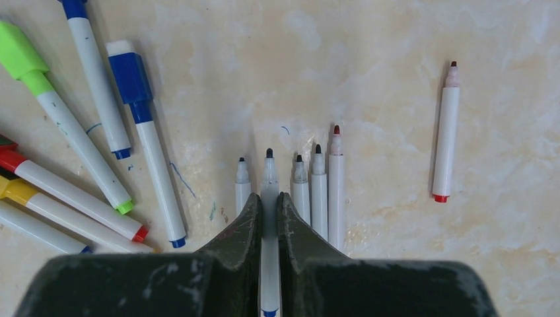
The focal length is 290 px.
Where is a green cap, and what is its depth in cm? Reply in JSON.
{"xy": [24, 64], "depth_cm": 13.6}
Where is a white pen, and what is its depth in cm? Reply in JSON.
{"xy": [450, 95], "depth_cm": 17.1}
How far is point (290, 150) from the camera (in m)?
0.170
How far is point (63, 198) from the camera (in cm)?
14.9
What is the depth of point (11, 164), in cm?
14.2
